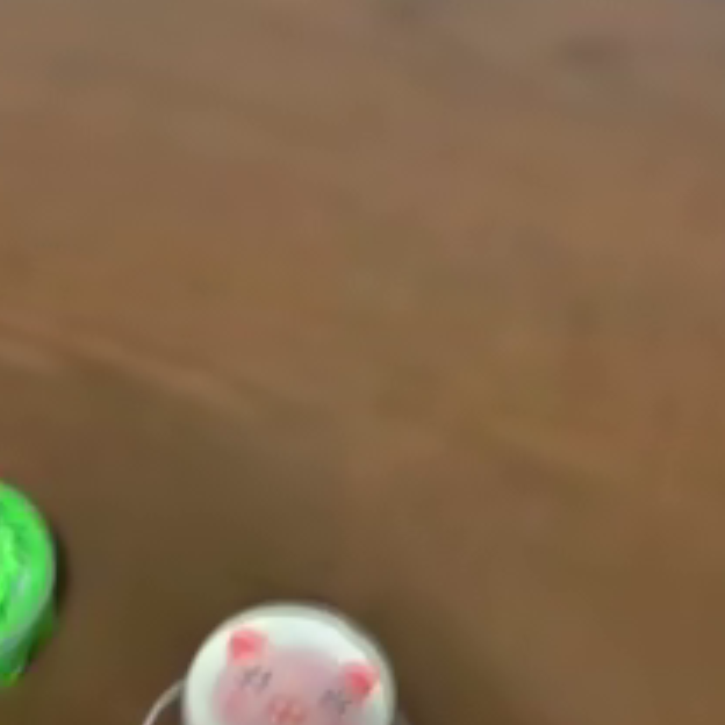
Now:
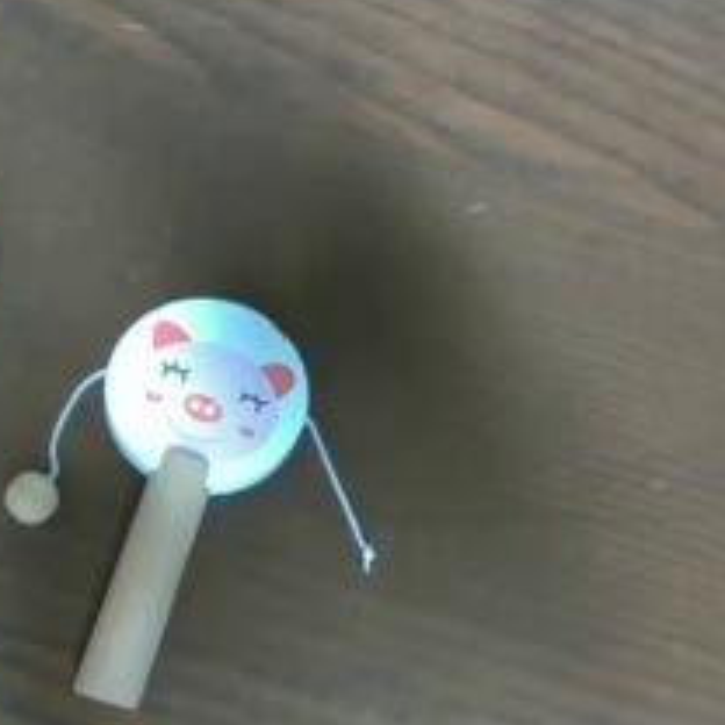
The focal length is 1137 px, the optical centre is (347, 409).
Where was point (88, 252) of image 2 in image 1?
[160, 575]
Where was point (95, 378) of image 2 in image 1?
[174, 691]
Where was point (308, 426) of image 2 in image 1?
out of view
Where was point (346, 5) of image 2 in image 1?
[388, 348]
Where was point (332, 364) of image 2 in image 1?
[411, 666]
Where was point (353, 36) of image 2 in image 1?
[397, 373]
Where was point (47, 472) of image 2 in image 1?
out of view
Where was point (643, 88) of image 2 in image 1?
[671, 401]
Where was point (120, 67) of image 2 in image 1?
[184, 411]
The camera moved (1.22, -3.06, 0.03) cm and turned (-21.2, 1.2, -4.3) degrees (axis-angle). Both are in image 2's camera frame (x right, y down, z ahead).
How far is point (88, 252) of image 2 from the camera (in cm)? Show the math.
In image 1: (160, 575)
Lens distortion: small
Corrected for the turn = (160, 575) rotated by (21.2, -1.2, 4.3) degrees = (136, 133)
Disparity in y = 133 − 252 = -119 px
Pixels from centre = 133 − 409 = -276 px
Depth = (focal length × move down − pixels from centre × move ahead) ÷ disparity = (1137 × (-3.06) − (-276) × 0.03) ÷ (-119) = (-3479.22 − (-8.28)) ÷ (-119) = -3470.94 ÷ (-119) = 29.2 cm
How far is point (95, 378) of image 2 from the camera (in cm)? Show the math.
In image 1: (174, 691)
Lens distortion: small
Corrected for the turn = (174, 691) rotated by (21.2, -1.2, 4.3) degrees = (148, 250)
Disparity in y = 250 − 378 = -128 px
Pixels from centre = 250 − 409 = -159 px
Depth = (focal length × move down − pixels from centre × move ahead) ÷ disparity = (1137 × (-3.06) − (-159) × 0.03) ÷ (-128) = (-3479.22 − (-4.77)) ÷ (-128) = -3474.45 ÷ (-128) = 27.1 cm
